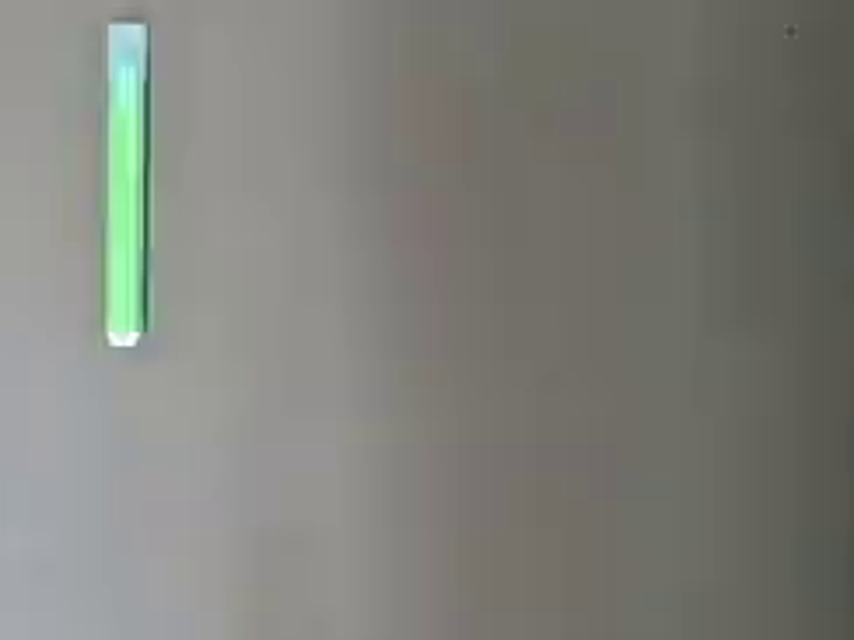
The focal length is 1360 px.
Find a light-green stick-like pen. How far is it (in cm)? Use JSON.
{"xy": [127, 36], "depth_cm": 55.9}
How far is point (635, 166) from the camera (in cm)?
57.0
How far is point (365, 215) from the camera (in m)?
0.57
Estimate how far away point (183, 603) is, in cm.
60.1
